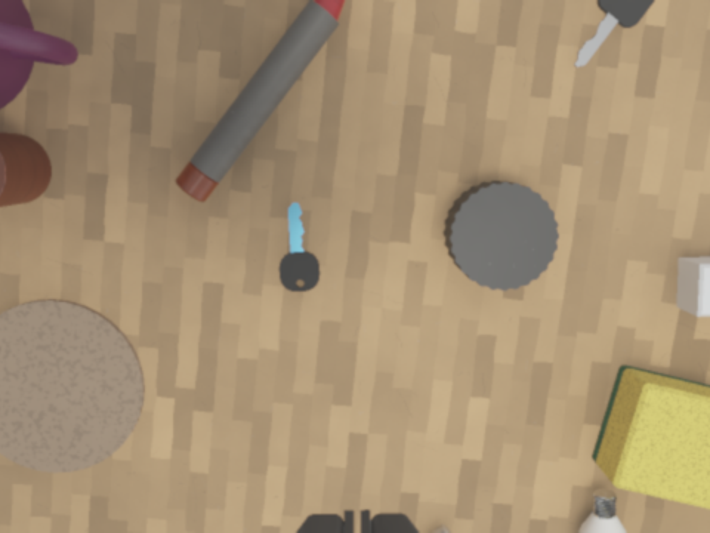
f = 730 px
**More than 20 cm between the camera and the key seen at (298,258)?**
Yes.

**Could you work out the distance between the surface at (515,425) and the bulb seen at (602,514), in centimetres?**
Around 6 cm.

**Would the surface at (414,323) be more than 20 cm from the camera in this shot?**
Yes.

**Need depth of the bulb seen at (602,514) from the camera. Report lengths in centimetres.**
Around 39 cm.

**distance from camera to the cap seen at (500,234), in centimetres?**
Around 35 cm.

**camera to the coaster seen at (53,385) distance pls
Report lengths in centimetres.**
Around 38 cm.

**Report the point-to-point distance between the key seen at (298,258) and the cap seen at (500,234). Report lengths in centimetres.**
Around 10 cm.

